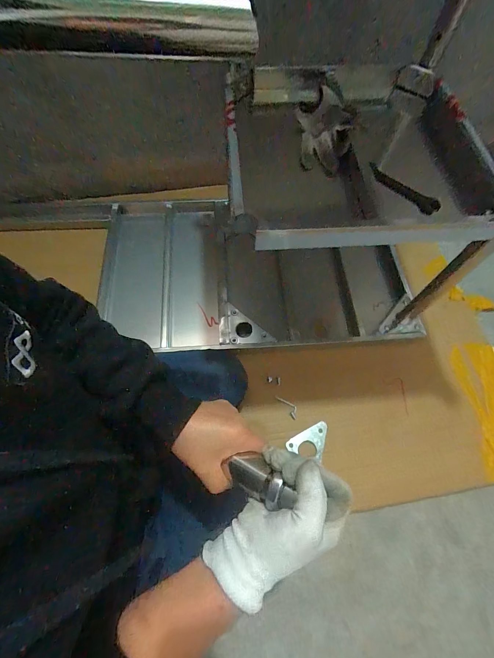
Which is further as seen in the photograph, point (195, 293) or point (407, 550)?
point (195, 293)

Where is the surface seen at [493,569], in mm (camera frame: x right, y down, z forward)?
(469, 458, 548)

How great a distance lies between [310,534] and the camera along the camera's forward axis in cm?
22.6

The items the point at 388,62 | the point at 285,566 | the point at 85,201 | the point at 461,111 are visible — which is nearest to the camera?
the point at 285,566

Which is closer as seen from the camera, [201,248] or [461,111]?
[461,111]

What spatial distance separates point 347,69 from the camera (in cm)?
58.4

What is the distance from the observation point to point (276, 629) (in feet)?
1.654

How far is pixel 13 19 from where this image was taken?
0.172m

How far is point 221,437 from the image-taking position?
0.958 feet

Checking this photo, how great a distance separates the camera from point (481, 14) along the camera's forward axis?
549 mm

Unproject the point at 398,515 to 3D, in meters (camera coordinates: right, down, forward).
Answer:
(0.305, 0.376, 0.581)

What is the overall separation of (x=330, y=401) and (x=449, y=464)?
0.272 meters

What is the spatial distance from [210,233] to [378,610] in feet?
3.195

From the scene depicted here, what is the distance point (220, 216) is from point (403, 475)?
2.655 feet

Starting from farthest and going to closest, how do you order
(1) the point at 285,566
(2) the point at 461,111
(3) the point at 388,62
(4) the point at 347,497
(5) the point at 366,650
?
(2) the point at 461,111, (3) the point at 388,62, (5) the point at 366,650, (4) the point at 347,497, (1) the point at 285,566

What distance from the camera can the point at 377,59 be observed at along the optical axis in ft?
1.920

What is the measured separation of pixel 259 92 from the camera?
601mm

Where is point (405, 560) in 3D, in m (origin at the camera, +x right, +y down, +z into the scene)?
(0.302, 0.441, 0.548)

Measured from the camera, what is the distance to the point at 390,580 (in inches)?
21.14

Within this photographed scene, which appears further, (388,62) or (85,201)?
(85,201)

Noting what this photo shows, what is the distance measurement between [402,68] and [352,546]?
38.49 inches

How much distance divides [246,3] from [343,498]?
0.370m

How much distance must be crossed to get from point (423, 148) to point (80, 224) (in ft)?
3.105
